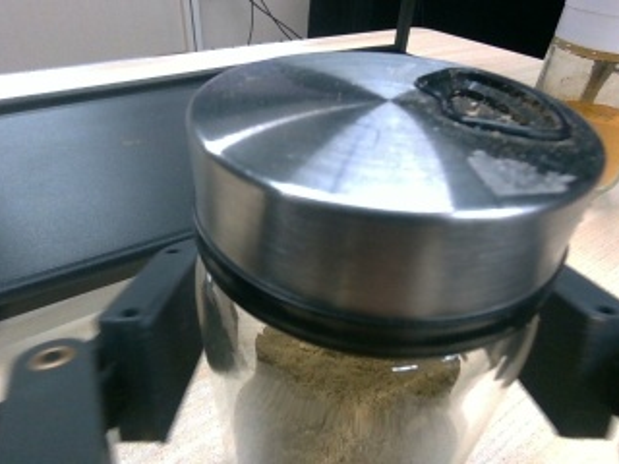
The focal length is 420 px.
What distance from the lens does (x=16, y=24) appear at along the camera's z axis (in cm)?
116.1

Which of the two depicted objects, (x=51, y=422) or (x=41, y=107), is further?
(x=41, y=107)

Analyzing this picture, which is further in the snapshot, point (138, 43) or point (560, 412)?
point (138, 43)

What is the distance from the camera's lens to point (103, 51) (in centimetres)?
130.9

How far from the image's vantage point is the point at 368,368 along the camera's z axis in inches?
2.43

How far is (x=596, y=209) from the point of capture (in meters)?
0.251

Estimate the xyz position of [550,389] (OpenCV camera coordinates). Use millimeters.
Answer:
(46, 30, 79)

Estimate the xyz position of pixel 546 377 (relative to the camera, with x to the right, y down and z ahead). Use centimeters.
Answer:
(4.5, 2.8, 7.9)

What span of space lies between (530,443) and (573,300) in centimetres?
8.7

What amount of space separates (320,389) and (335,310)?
0.051 ft

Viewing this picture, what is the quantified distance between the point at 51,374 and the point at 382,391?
4.9 centimetres

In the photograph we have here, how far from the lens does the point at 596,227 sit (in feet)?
0.776

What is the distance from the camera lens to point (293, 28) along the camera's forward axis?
5.337ft

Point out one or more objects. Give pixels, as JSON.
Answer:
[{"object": "brushed steel lid", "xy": [387, 182]}]

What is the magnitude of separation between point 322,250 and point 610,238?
23.9 centimetres

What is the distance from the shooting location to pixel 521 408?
0.140 metres

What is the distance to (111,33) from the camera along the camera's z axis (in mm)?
1299

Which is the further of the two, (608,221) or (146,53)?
(146,53)
